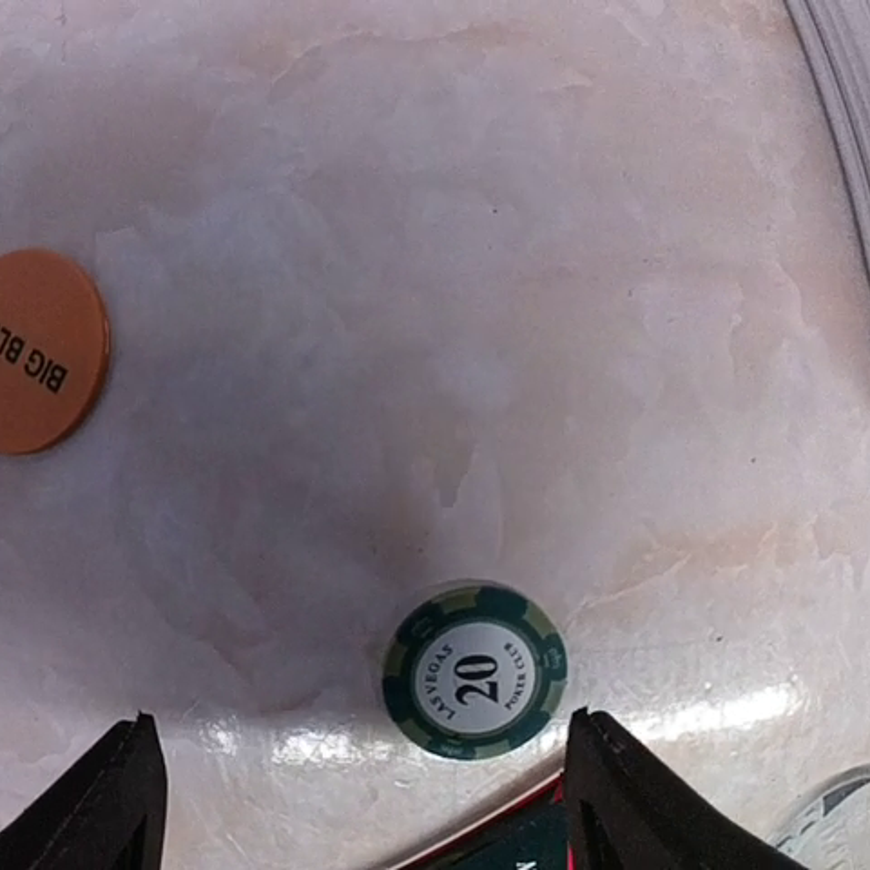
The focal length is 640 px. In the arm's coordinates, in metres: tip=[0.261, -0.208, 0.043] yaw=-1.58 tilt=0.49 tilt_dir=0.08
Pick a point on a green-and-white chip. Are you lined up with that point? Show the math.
Green-and-white chip: at (473, 669)
Going straight down, the gripper lands at: (369, 676)
Offset right in the picture ≈ 0.022 m
Offset up in the picture ≈ 0.001 m
Picture right, in the arm's axes = (cos(yaw), sin(yaw)) = (cos(-1.58), sin(-1.58)) = (-0.009, -1.000)
Picture up, in the arm's axes = (-sin(yaw), cos(yaw)) = (1.000, -0.009)
Move = offset right · picture right + offset up · picture up = 0.022 · (-0.009, -1.000) + 0.001 · (1.000, -0.009) = (0.001, -0.022) m
New position = tip + move = (0.261, -0.208) + (0.001, -0.022) = (0.262, -0.230) m
Length of the move = √(0.001² + (-0.022)²) = 0.022 m
Lined up (within 0.02 m)? 0.022 ≥ 0.02, so no
